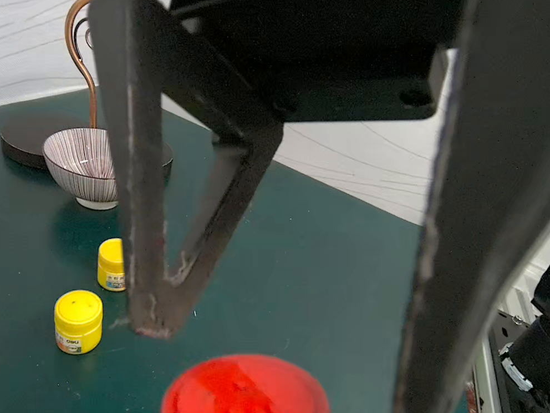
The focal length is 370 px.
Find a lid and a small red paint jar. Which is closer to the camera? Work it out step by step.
Lid: at (78, 307), depth ≈ 27.5 cm
Small red paint jar: at (244, 409), depth ≈ 7.4 cm
Compare the depths: 7.4 < 27.5
Closer: small red paint jar
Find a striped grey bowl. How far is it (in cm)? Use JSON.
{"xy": [78, 147], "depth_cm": 43.8}
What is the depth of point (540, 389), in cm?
36.8
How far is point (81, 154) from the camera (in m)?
0.44
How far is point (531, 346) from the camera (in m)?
0.37
